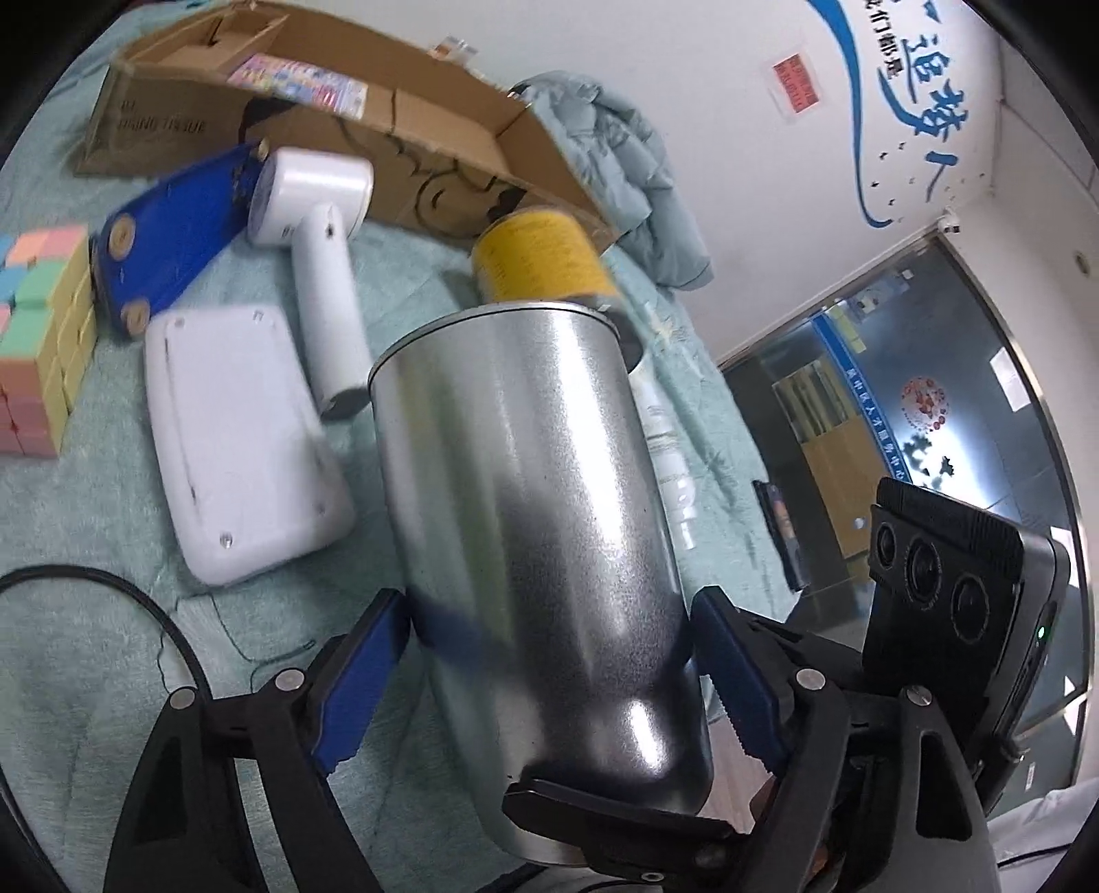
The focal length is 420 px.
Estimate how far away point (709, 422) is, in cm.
51.8
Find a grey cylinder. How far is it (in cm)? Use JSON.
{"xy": [524, 497], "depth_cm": 9.5}
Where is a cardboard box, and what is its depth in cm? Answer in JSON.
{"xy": [444, 175], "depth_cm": 22.3}
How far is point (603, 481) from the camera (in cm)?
10.0
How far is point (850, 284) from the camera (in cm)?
181.5
